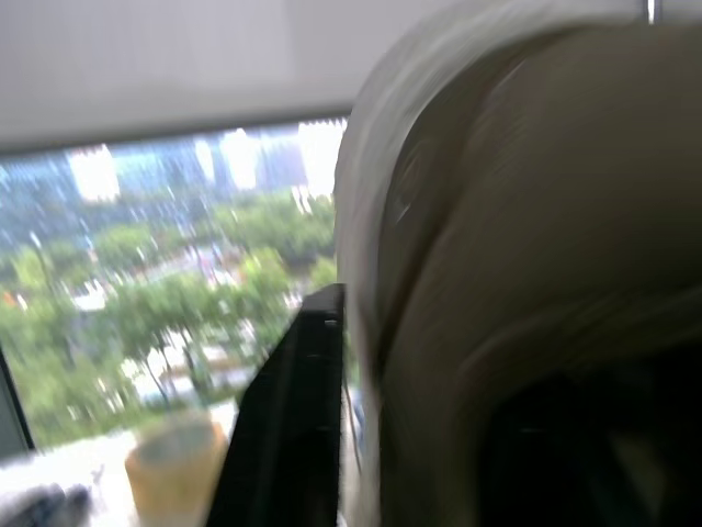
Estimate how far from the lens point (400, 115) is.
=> 4.1 in
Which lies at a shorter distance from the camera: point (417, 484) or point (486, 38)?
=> point (417, 484)
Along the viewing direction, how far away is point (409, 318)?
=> 2.8 in
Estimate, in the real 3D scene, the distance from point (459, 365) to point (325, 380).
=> 0.8 in
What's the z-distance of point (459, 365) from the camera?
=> 2.5 in
